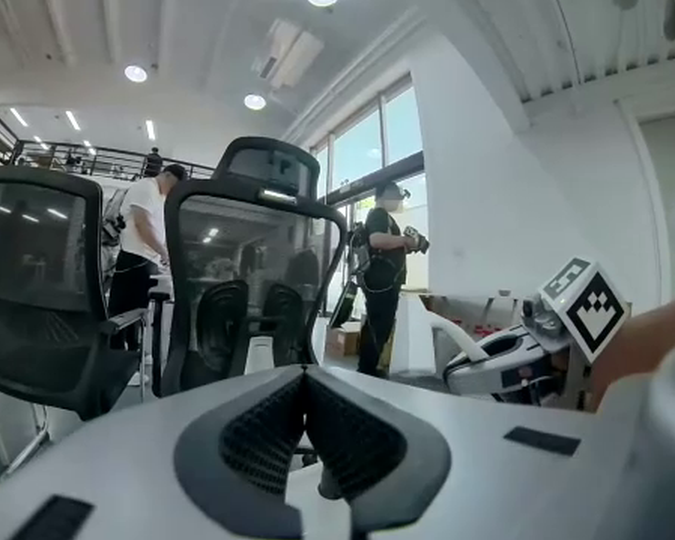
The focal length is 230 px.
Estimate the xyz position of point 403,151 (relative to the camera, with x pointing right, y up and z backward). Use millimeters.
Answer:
(1122, 1909, -3420)

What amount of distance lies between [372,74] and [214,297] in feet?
15.52

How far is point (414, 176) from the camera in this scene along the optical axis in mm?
3335

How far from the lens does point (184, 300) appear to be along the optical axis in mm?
488

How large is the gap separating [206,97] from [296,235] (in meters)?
6.43

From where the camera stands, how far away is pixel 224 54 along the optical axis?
330.3 cm

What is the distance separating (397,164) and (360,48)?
2.55 m

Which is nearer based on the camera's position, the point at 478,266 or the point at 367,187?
the point at 478,266

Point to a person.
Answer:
[387, 273]

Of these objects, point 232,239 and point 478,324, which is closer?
point 232,239

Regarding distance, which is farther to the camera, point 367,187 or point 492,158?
point 367,187

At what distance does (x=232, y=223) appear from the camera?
51.1 cm

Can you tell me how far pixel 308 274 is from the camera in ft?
2.25

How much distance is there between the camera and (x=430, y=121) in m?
2.66

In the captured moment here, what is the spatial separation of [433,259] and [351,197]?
2.24 meters

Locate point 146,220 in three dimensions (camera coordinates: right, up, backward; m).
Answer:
(-1.145, 0.294, -1.062)

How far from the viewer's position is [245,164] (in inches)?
20.87

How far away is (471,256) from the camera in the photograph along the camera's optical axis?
2.31 metres
